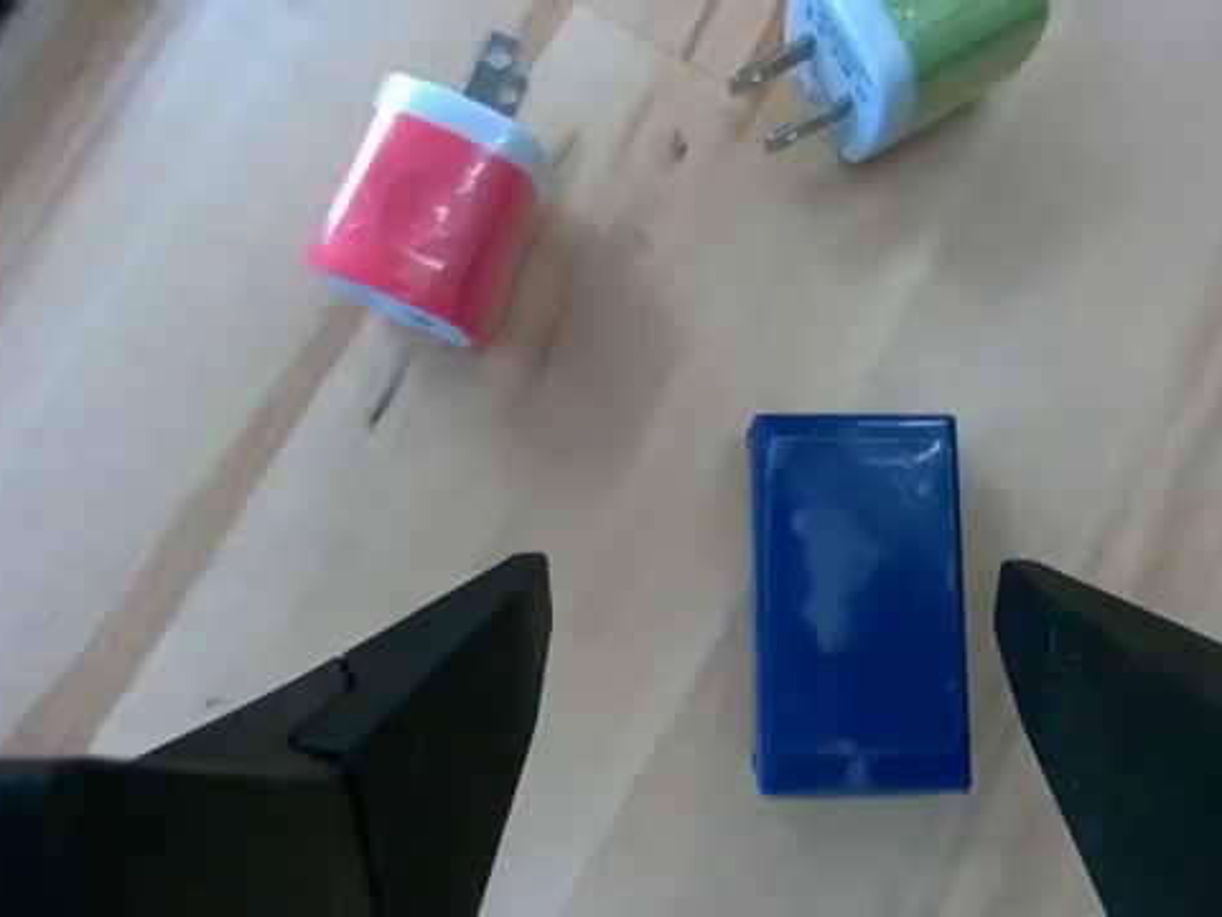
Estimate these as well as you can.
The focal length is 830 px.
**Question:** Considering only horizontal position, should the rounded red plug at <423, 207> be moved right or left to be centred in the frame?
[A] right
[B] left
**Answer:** A

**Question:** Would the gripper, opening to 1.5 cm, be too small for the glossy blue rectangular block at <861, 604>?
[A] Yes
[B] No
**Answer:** A

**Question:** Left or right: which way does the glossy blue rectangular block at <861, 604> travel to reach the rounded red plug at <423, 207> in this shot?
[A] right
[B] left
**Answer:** B

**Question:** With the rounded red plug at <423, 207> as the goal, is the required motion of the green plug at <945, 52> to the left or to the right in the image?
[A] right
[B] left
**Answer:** B

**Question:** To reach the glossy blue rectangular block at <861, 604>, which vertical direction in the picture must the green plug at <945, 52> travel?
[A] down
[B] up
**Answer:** A

